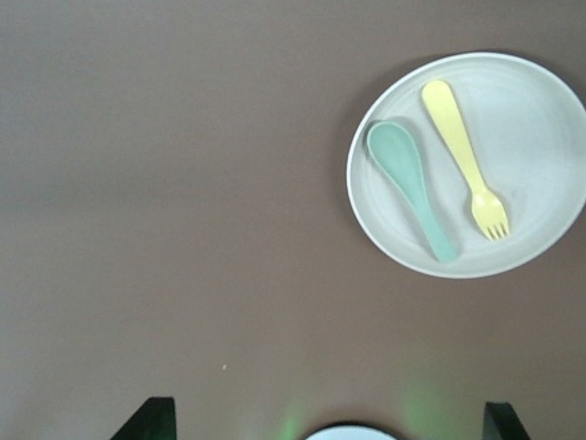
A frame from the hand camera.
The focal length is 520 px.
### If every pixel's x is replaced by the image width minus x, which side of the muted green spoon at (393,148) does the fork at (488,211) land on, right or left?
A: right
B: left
B

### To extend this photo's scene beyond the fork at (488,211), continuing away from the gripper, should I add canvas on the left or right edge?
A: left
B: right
B

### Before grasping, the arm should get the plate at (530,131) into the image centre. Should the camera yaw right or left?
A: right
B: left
A

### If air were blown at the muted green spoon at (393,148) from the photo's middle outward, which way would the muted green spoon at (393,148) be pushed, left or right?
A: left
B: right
B

